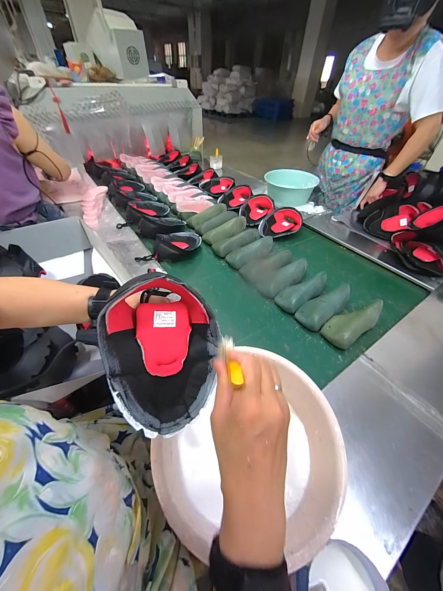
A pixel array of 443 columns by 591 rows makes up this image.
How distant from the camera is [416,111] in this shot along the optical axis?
951 mm

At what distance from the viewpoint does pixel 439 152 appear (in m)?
1.232

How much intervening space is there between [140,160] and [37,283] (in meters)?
1.881

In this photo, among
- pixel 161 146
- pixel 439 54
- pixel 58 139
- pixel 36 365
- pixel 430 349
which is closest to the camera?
pixel 36 365

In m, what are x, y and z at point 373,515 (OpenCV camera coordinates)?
(0.269, 0.388, 0.391)

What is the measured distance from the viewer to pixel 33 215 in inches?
33.91

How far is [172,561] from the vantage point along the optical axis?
36.7 centimetres

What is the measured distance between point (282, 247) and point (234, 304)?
437 mm

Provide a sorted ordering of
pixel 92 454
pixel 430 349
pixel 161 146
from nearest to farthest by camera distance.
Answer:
pixel 92 454 → pixel 430 349 → pixel 161 146

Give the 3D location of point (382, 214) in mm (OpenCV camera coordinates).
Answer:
(841, -424, 1155)

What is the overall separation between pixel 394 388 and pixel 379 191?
3.486ft

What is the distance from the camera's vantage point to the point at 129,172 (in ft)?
5.555

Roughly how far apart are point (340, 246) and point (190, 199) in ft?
2.700

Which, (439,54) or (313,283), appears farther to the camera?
(439,54)

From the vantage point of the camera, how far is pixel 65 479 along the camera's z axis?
8.67 inches

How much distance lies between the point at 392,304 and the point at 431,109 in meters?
0.864

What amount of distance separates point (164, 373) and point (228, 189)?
1.380m

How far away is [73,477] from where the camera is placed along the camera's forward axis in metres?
0.228

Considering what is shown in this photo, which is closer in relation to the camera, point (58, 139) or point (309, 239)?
point (309, 239)

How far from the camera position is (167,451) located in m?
0.378

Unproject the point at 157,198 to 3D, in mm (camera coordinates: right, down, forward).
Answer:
(-396, -600, 1367)

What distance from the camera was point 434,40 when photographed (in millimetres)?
874

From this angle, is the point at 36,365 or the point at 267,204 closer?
the point at 36,365
